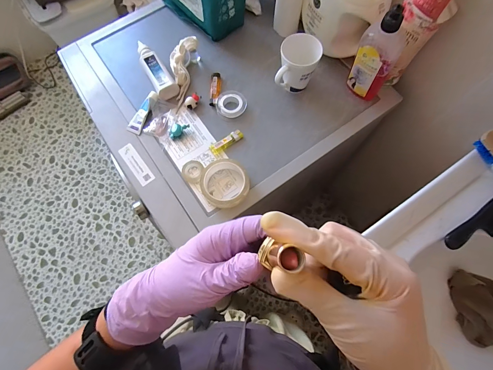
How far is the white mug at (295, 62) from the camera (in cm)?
58.5
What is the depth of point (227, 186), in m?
0.536
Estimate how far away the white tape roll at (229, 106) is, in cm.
61.5
